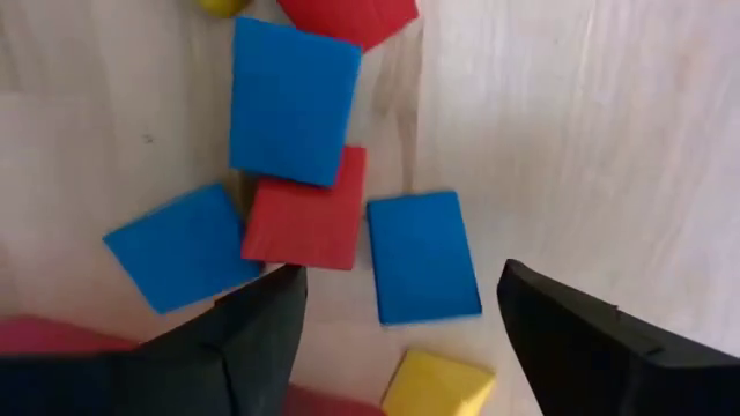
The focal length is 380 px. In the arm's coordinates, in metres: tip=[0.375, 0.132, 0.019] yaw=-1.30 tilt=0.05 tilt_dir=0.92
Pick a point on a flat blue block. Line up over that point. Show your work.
Flat blue block: pixel (422, 257)
Spot straight below the gripper: (405, 272)
Error right in the picture: about 0.005 m
Error up in the picture: about 0.003 m
Picture right, in the arm's axes = (cos(yaw), sin(yaw)) = (cos(-1.30), sin(-1.30)) = (0.267, -0.964)
Picture up, in the arm's axes = (-sin(yaw), cos(yaw)) = (0.964, 0.267)
Move = error right * picture right + error up * picture up = 0.005 * (0.267, -0.964) + 0.003 * (0.964, 0.267) = (0.004, -0.004) m
Goal = tip + move = (0.375, 0.132) + (0.004, -0.004) = (0.379, 0.128) m
Distance to move = sqrt(0.004^2 + (-0.004)^2) = 0.006 m
Lined up before the move (within 0.02 m)? 0.006 < 0.02, so yes
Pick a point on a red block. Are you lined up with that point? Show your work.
Red block: pixel (308, 220)
Spot straight below the gripper: (405, 272)
Error right in the picture: about -0.027 m
Error up in the picture: about 0.017 m
Picture right, in the arm's axes = (cos(yaw), sin(yaw)) = (cos(-1.30), sin(-1.30)) = (0.267, -0.964)
Picture up, in the arm's axes = (-sin(yaw), cos(yaw)) = (0.964, 0.267)
Move = error right * picture right + error up * picture up = -0.027 * (0.267, -0.964) + 0.017 * (0.964, 0.267) = (0.009, 0.031) m
Goal = tip + move = (0.375, 0.132) + (0.009, 0.031) = (0.384, 0.163) m
Distance to move = sqrt(0.009^2 + 0.031^2) = 0.032 m
Lined up (within 0.02 m)? 0.032 >= 0.02, so no
